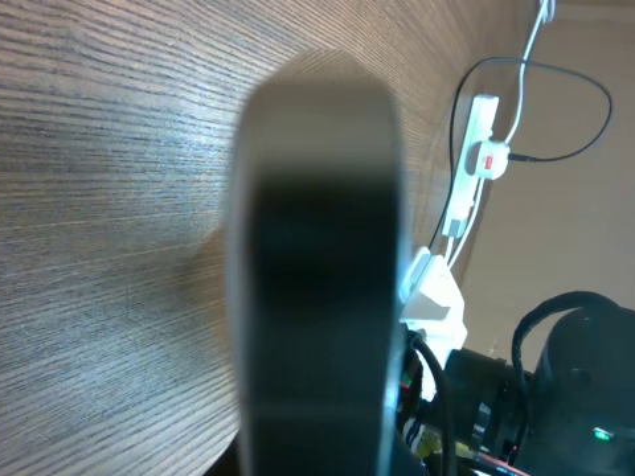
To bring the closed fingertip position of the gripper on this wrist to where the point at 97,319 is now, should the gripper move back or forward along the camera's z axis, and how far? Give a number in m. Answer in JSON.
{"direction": "forward", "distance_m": 0.069}

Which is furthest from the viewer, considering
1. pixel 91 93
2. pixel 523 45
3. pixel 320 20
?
pixel 523 45

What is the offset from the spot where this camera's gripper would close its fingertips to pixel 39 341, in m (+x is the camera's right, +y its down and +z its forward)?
(-0.096, 0.002, 0.052)

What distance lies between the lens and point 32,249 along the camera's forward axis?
5.35 inches

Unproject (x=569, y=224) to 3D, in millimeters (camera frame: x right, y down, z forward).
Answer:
(526, -29, 879)

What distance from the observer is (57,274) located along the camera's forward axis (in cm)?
14.6

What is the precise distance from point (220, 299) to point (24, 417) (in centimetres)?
9.7

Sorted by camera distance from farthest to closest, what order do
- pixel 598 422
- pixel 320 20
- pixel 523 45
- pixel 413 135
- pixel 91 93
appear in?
pixel 523 45 → pixel 413 135 → pixel 320 20 → pixel 598 422 → pixel 91 93

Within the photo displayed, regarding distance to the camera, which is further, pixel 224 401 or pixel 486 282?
pixel 486 282

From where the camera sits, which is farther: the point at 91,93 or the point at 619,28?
the point at 619,28

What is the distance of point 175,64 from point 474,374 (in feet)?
0.750

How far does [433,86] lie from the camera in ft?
1.366

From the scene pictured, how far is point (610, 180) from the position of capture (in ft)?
2.768

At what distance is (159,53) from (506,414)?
248 millimetres

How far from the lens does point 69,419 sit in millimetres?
167

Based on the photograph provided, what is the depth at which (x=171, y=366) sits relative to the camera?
0.209 metres

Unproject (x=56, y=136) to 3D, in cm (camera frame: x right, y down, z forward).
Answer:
(-8.0, -3.1, 13.2)

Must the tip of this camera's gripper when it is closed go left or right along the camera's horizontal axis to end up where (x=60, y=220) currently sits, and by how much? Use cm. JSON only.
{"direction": "left", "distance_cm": 8.5}

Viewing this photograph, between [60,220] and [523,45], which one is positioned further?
[523,45]

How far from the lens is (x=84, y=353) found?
16.4cm

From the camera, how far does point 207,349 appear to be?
230 millimetres

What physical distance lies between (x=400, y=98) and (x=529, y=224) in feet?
2.258

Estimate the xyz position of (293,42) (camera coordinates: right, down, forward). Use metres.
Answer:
(-0.012, -0.098, 0.216)

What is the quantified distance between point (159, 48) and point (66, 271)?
0.085m

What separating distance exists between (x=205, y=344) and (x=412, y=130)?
0.277 m

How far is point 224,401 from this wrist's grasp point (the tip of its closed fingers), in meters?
0.025

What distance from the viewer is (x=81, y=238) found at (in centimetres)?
14.9
